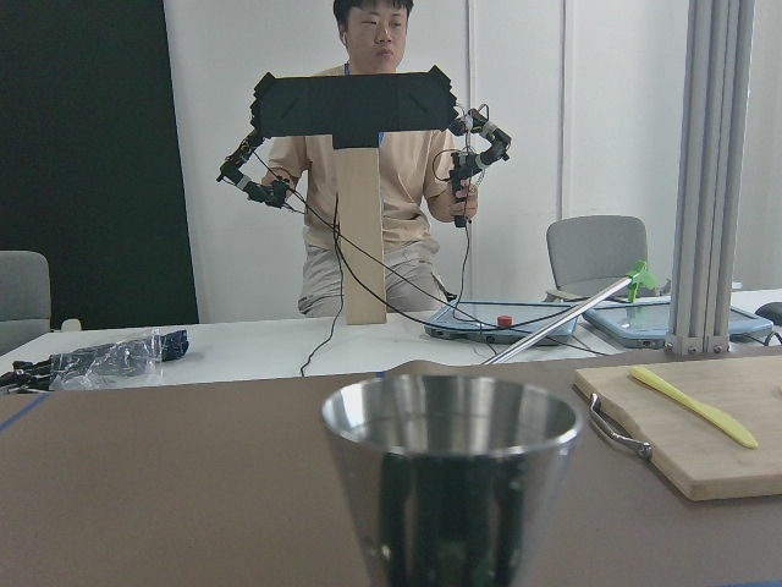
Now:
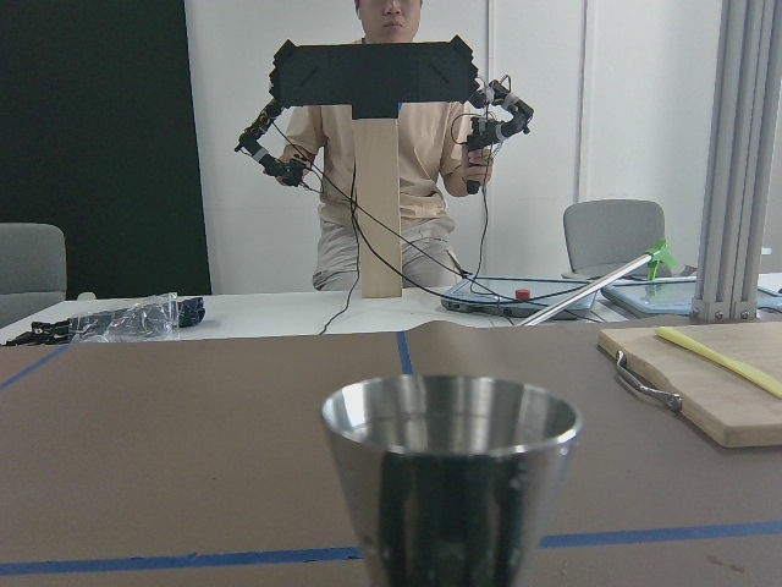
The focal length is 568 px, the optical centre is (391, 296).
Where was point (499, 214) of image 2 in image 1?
[483, 231]
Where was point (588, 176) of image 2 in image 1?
[570, 191]
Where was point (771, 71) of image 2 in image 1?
[735, 114]
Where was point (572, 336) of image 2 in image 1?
[549, 375]
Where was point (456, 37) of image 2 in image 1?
[434, 67]
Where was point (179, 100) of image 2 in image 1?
[162, 124]
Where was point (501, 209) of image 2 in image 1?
[486, 226]
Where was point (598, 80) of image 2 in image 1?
[577, 97]
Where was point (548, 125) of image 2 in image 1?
[529, 138]
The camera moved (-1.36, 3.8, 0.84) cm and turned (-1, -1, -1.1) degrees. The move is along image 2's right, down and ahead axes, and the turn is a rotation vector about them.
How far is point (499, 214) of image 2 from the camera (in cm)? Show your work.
Same point in image 1: (483, 231)
Lens distortion: small
With the camera's turn undone = (483, 231) rotated by (1, 1, 1.1) degrees = (495, 223)
Shift in y = 223 - 214 = 9 px, too small to triangulate
Depth by eye: about 263.2 cm
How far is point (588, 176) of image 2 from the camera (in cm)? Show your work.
Same point in image 1: (570, 191)
Lens distortion: small
With the camera's turn undone = (570, 191) rotated by (1, 1, 1.1) degrees = (584, 184)
Shift in y = 184 - 176 = 8 px, too small to triangulate
Depth by eye: about 260.7 cm
